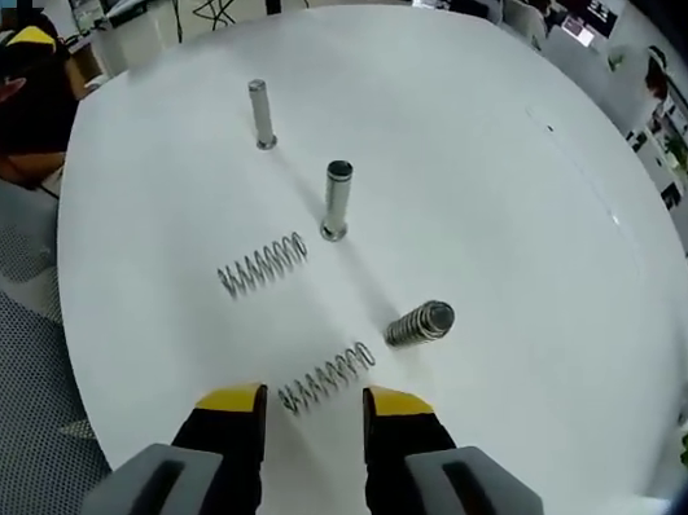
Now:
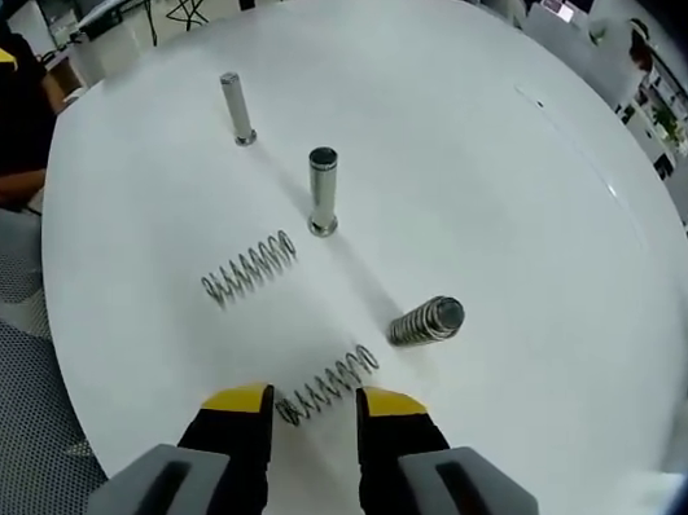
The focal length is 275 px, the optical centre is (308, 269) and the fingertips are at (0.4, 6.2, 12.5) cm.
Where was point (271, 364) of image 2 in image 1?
[274, 357]
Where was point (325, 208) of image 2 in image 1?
[337, 216]
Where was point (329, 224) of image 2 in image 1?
[340, 230]
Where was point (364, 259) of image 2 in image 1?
[369, 263]
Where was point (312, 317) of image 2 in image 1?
[317, 315]
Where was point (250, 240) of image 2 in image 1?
[265, 238]
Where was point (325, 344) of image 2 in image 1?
[327, 340]
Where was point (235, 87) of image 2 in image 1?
[261, 94]
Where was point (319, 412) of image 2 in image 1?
[316, 402]
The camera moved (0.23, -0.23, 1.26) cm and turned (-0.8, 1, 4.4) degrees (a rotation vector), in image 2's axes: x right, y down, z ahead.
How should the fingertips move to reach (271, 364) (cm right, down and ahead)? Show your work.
Match in image 1: (274, 357)
Lens distortion: small
With the camera's turn undone = (274, 357) rotated by (0.8, -1, -4.4) degrees = (276, 355)
Parallax in y = 355 - 364 = -9 px, too small to triangulate
Estimated depth ≈ 13.2 cm
Right of the camera ≈ -1.9 cm
Down from the camera ≈ 4.8 cm
From the fingertips = (right, down, depth) - fingertips = (-1.9, 4.8, 13.2) - (0.4, 6.2, 12.5) = (-2.3, -1.4, 0.7) cm
Would closing now pinch that exact spot? maybe
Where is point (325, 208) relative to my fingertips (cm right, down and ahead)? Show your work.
Match in image 1: (337, 216)
Lens distortion: small
With the camera's turn undone = (337, 216) rotated by (0.8, -1, -4.4) degrees = (328, 210)
Parallax in x = 328 - 325 = 3 px, too small to triangulate
Estimated depth ≈ 13.4 cm
Right of the camera = (x - centre x) * depth / focal length = (325 - 308) * 13.4 / 275 = 0.8 cm
Down from the camera = (y - centre y) * depth / focal length = (208 - 269) * 13.4 / 275 = -3.0 cm
From the fingertips = (right, down, depth) - fingertips = (0.8, -3.0, 13.4) - (0.4, 6.2, 12.5) = (0.4, -9.2, 0.9) cm
Would closing now pinch that exact spot? no
